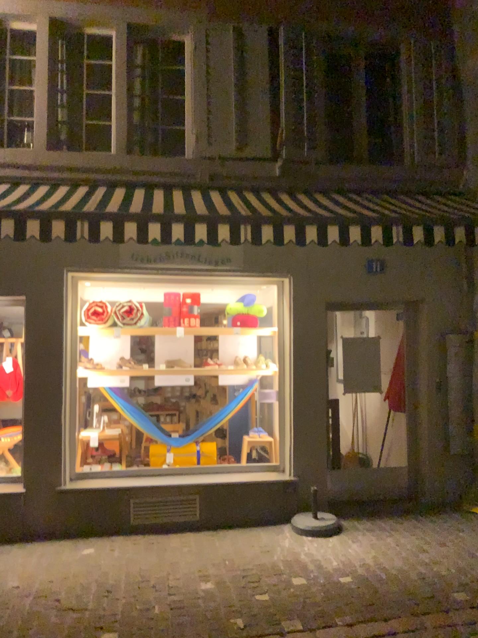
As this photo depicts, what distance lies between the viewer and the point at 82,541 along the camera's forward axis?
4.81m

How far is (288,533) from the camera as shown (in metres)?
4.78

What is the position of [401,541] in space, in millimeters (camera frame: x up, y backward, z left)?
(-1951, -4559, -1391)

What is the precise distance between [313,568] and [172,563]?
1114 millimetres

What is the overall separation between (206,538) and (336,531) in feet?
3.79

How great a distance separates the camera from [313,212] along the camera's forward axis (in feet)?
14.4

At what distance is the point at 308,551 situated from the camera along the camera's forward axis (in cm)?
438

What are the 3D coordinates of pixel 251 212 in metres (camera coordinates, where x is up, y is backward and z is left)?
(0.81, -4.33, -0.11)

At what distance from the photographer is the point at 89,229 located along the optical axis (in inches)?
149

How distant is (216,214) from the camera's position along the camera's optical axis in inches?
165

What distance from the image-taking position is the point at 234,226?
157 inches

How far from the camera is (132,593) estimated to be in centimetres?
375

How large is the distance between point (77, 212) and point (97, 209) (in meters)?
0.17

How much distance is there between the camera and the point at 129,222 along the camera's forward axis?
3.87 metres

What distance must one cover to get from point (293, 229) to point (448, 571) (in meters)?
2.80

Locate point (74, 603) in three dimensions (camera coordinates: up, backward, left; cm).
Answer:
(-197, -362, 111)
